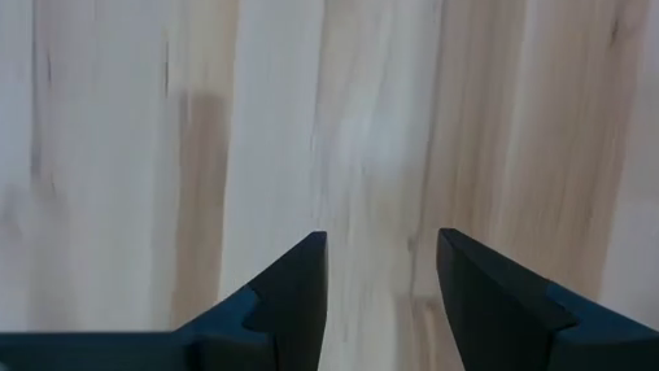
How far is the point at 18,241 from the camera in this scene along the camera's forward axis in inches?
10.31

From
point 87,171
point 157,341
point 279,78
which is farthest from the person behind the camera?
point 87,171

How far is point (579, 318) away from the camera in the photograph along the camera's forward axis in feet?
0.198

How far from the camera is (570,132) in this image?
167 millimetres

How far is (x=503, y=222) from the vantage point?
178 mm

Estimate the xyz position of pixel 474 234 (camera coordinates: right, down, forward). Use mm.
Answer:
(63, 21, 182)

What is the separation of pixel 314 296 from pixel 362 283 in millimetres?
119

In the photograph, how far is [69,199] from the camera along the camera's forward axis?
0.809 ft

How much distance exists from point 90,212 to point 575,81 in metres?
0.255

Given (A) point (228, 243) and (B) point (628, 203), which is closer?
(B) point (628, 203)

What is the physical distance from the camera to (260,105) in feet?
0.674

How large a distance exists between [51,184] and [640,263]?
302 mm

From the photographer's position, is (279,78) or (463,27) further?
(279,78)

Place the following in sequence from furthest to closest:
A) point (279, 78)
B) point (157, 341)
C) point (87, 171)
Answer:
point (87, 171) → point (279, 78) → point (157, 341)

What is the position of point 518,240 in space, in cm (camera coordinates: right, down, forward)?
(8.1, 2.3, 17.7)

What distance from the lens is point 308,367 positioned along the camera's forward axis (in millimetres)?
80

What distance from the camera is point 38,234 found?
0.257 metres

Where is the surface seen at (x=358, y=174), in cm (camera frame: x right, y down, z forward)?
(1.4, -0.5, 19.5)

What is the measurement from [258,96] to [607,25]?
0.152 meters

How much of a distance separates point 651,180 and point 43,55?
311 mm

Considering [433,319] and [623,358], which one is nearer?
[623,358]

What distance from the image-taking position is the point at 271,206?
209 mm

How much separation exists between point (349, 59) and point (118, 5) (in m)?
0.132
